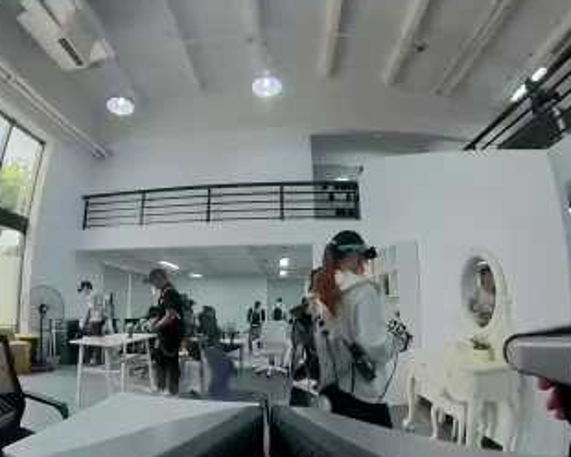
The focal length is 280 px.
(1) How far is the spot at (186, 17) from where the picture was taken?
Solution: 460.6 cm.
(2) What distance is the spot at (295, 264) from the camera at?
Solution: 715.7 cm.
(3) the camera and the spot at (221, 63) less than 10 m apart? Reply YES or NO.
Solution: YES.
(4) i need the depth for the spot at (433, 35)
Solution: 512.9 cm.
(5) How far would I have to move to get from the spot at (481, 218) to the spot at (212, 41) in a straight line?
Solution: 577.3 cm.
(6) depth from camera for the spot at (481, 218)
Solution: 228.6 cm.
